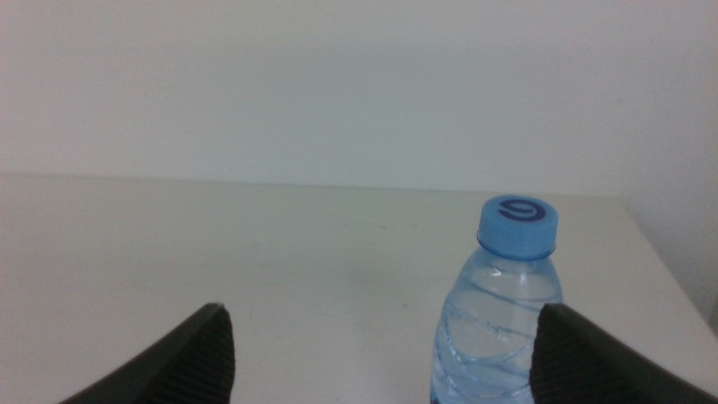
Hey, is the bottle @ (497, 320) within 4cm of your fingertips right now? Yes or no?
No

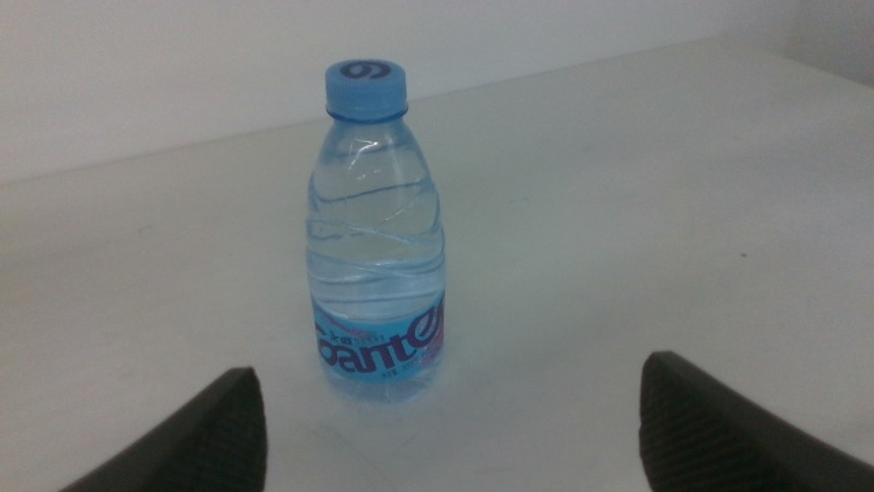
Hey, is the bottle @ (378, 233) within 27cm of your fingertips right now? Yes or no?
Yes

